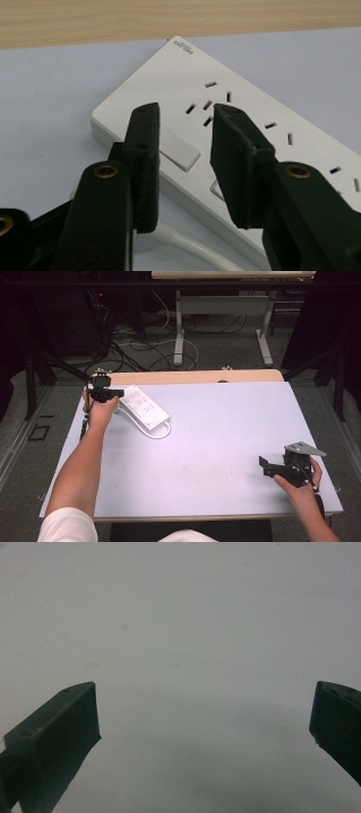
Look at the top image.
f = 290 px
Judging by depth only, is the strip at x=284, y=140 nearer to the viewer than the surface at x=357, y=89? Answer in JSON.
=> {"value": true}
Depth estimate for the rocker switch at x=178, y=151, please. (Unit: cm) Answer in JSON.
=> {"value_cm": 15.7}
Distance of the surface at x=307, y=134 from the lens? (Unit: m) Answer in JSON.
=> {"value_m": 0.177}
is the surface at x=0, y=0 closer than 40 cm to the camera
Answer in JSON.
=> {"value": true}
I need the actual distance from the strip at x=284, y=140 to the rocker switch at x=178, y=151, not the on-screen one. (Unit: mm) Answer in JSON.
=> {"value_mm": 65}
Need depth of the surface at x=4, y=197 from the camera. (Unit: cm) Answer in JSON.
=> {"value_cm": 15.6}
